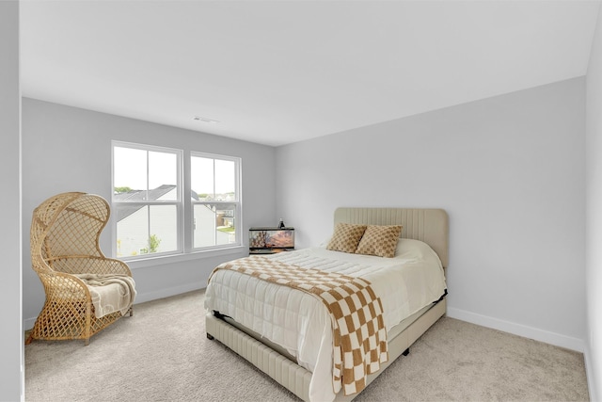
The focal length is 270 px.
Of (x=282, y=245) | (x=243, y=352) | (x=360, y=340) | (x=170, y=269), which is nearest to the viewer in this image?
(x=360, y=340)

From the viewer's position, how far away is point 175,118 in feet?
11.9

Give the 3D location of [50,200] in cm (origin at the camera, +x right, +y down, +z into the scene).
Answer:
(-252, -1, 276)

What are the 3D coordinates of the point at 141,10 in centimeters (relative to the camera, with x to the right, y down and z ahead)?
(-93, -111, 160)

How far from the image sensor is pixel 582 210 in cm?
245

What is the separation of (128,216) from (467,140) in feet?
14.4

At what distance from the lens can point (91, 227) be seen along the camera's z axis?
3.24m

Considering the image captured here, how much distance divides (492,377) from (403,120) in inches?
114

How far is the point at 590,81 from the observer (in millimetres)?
2131

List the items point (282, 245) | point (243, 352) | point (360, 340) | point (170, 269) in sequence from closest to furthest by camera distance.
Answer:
1. point (360, 340)
2. point (243, 352)
3. point (170, 269)
4. point (282, 245)

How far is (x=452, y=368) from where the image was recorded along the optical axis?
87.5 inches

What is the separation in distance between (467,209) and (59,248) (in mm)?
4613

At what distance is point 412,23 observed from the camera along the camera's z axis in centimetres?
171

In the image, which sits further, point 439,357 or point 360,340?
point 439,357

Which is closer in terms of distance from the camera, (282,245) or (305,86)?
(305,86)

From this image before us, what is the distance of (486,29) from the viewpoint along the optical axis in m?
1.78

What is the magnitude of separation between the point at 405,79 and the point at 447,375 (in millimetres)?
2505

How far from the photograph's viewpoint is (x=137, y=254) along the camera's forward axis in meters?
3.80

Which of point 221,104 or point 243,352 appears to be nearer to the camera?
point 243,352

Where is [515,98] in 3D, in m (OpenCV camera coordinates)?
(2.21, -1.05, 2.81)

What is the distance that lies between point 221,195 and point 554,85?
176 inches

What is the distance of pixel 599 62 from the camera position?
1603 millimetres

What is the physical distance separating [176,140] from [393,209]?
3.30 m
